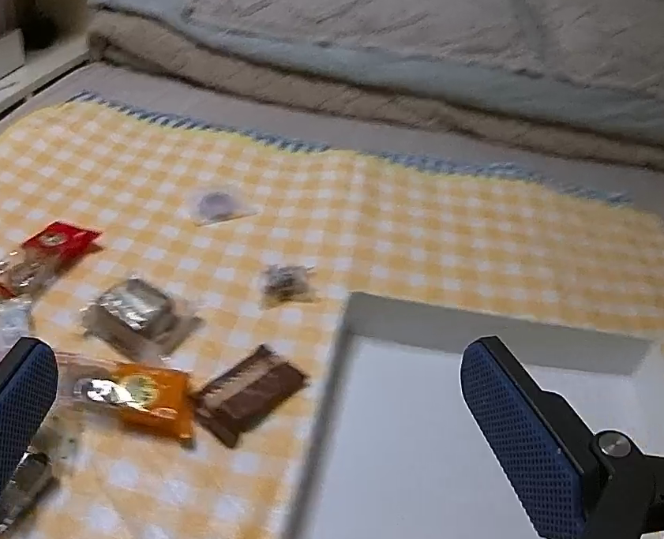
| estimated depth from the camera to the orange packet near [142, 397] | 33 cm |
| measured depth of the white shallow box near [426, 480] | 33 cm |
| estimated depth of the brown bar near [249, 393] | 36 cm |
